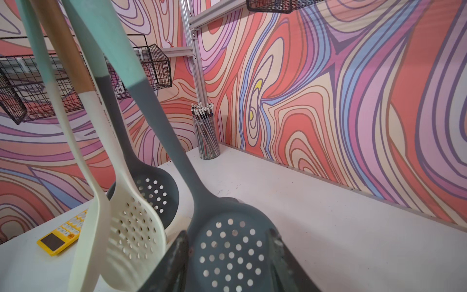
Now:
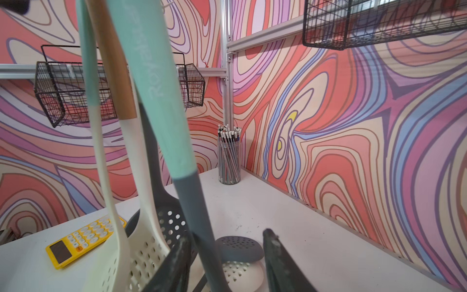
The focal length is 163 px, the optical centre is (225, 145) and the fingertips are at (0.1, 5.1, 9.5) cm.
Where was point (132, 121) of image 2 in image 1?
[91, 93]
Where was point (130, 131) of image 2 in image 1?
[90, 102]
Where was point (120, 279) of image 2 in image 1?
[103, 232]
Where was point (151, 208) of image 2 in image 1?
[125, 172]
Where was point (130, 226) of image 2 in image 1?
[110, 193]
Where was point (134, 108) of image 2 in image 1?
[91, 82]
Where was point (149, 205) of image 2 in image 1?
[122, 168]
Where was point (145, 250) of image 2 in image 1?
[127, 209]
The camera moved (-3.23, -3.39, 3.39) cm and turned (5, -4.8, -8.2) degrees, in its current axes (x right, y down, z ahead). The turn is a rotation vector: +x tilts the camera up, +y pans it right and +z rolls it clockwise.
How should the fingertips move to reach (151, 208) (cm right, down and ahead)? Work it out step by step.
In image 1: (125, 172)
Lens distortion: small
Corrected for the turn = (125, 172) rotated by (-5, 4.8, 8.2) degrees = (138, 172)
Parallax in y = 172 - 208 = -36 px
Pixels from centre = 172 - 145 = 27 px
Depth = (focal length · move down - pixels from centre · move ahead) / parallax = (163 · (-3.39) - 27 · 3.39) / (-36) = (-552.57 - 91.53) / (-36) = -644.1 / (-36) = 17.9 cm
Right of the camera ≈ -8.1 cm
Down from the camera ≈ 6.5 cm
Offset = (right, down, depth) - fingertips = (-8.1, 6.5, 17.9) - (0.1, 5.1, 9.5) = (-8.2, 1.4, 8.4) cm
Between the fingers? no
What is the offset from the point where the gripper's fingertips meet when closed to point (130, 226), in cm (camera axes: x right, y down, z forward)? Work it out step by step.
In image 1: (110, 193)
Lens distortion: small
Corrected for the turn = (110, 193) rotated by (-5, 4.8, 8.2) degrees = (120, 190)
Parallax in y = 190 - 226 = -36 px
Pixels from centre = 190 - 145 = 45 px
Depth = (focal length · move down - pixels from centre · move ahead) / parallax = (163 · (-3.39) - 45 · 3.39) / (-36) = (-552.57 - 152.55) / (-36) = -705.12 / (-36) = 19.6 cm
Right of the camera ≈ -11.4 cm
Down from the camera ≈ 9.1 cm
Offset = (right, down, depth) - fingertips = (-11.4, 9.1, 19.6) - (0.1, 5.1, 9.5) = (-11.5, 4.0, 10.1) cm
Between the fingers? no
